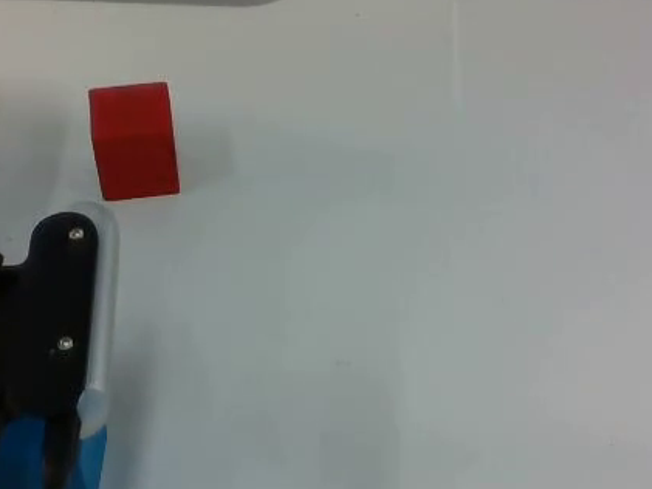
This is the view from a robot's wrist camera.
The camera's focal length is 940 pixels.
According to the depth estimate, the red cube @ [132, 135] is 54.8 cm from the camera.
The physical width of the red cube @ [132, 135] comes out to 4.7 cm.
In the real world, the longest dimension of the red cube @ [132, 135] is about 6.7 cm.
